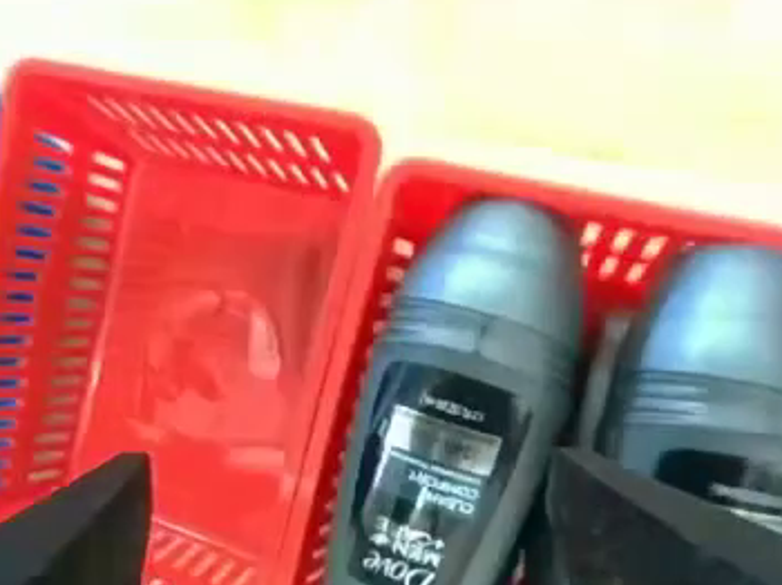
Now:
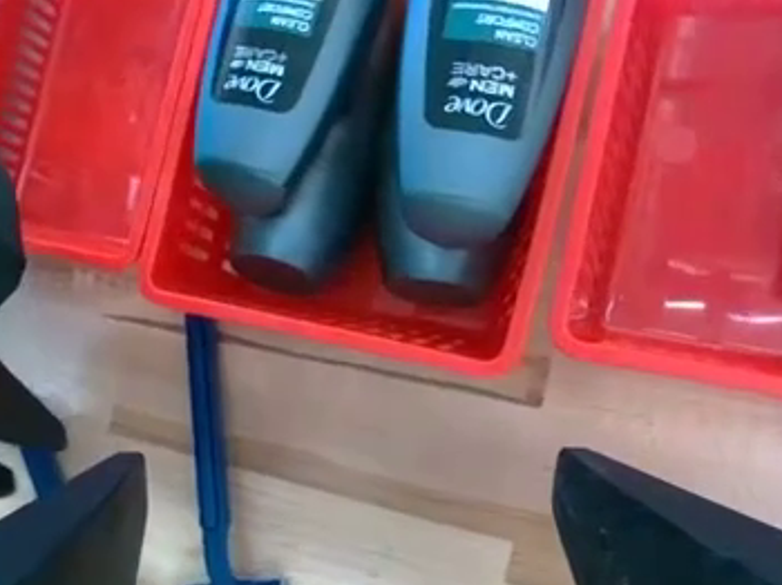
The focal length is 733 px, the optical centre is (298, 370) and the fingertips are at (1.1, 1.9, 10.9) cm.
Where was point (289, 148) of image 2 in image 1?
out of view
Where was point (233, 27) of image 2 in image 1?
[374, 490]
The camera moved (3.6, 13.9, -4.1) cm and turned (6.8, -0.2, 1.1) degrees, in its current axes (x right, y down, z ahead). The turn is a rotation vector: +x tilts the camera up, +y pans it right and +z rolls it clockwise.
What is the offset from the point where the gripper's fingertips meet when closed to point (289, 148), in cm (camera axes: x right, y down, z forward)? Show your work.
Match in image 1: out of view, so can't triangulate
Estimated depth ≈ 19.6 cm
Right of the camera = (x - centre x) × depth / focal length = (289 - 298) × 19.6 / 733 = -0.2 cm
Down from the camera = (y - centre y) × depth / focal length = (148 - 370) × 19.6 / 733 = -5.9 cm
From the fingertips = (right, down, depth) - fingertips = (-0.2, -5.9, 19.6) - (1.1, 1.9, 10.9) = (-1.3, -7.8, 8.7) cm
If I closed now, would that point be between the fingertips? no
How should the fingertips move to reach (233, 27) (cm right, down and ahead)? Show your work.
Match in image 1: (374, 490)
Lens distortion: small
Corrected for the turn = (374, 490) rotated by (-6.8, 0.2, -1.1) degrees = (382, 580)
Disparity in y = 580 - 27 = 553 px
Pixels from centre = 580 - 370 = 210 px
Depth = (focal length × move down - pixels from centre × move ahead) / disparity = (733 × 13.9 - 210 × (-4.1)) / 553 = (10188.7 - (-861)) / 553 = 11049.7 / 553 = 20.0 cm
Right of the camera = (x - centre x) × depth / focal length = (233 - 298) × 20.0 / 733 = -1.8 cm
Down from the camera = (y - centre y) × depth / focal length = (27 - 370) × 20.0 / 733 = -9.4 cm
From the fingertips = (right, down, depth) - fingertips = (-1.8, -9.4, 20.0) - (1.1, 1.9, 10.9) = (-2.9, -11.3, 9.1) cm
If I closed now, would that point be between the fingertips? no
